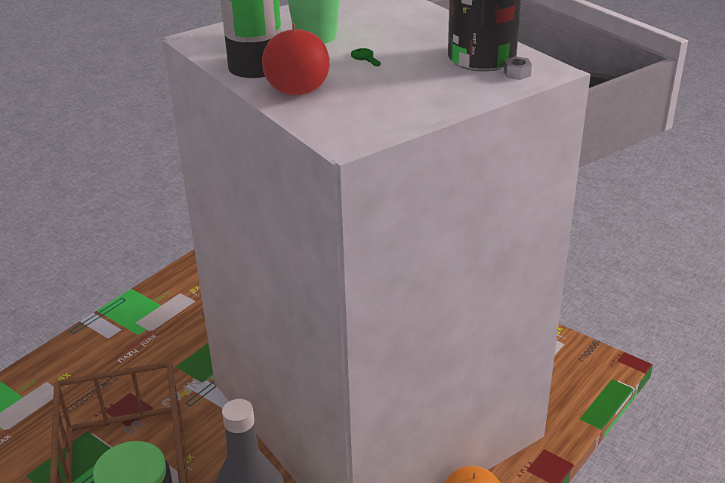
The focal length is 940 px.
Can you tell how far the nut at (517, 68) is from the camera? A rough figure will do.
0.97 meters.
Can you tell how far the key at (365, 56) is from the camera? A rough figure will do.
1.02 meters.
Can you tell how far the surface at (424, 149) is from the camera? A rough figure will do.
0.89 meters.
